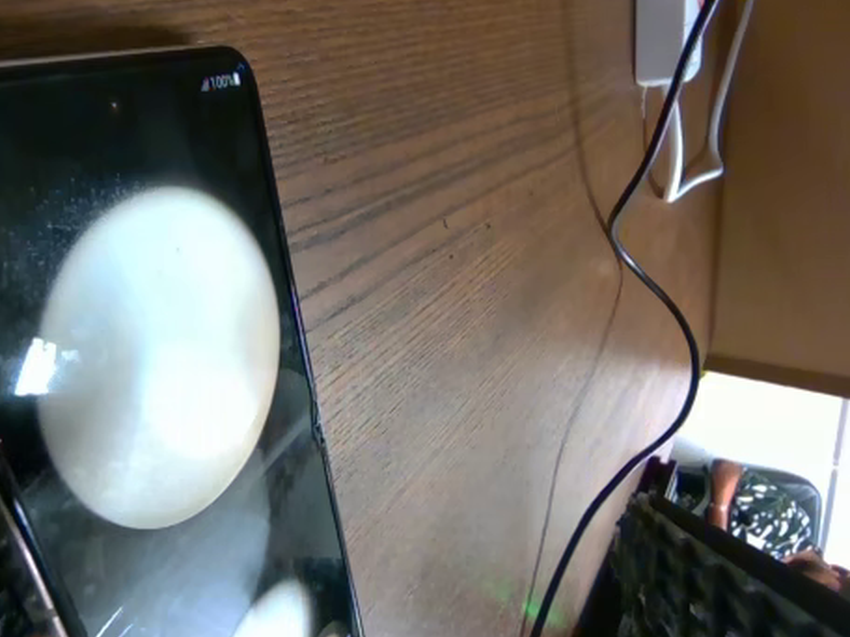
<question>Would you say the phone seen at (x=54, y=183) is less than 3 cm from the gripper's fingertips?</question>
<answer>No</answer>
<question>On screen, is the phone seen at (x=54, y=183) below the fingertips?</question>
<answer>No</answer>
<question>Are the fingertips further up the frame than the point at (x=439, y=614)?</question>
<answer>Yes</answer>
